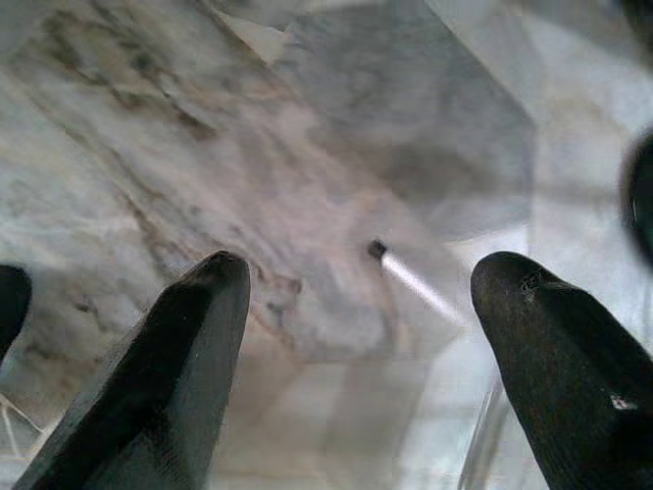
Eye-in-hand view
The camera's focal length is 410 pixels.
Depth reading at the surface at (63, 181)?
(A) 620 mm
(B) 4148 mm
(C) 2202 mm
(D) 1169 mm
(A)
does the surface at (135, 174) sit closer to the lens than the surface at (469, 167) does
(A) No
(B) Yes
(B)
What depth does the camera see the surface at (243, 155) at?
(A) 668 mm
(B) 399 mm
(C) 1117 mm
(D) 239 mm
(A)
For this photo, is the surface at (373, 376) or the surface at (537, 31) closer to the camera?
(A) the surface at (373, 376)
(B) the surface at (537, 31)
(A)
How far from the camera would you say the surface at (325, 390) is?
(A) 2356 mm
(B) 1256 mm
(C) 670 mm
(C)
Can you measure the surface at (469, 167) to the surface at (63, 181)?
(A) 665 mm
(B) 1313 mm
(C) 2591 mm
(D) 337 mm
(A)
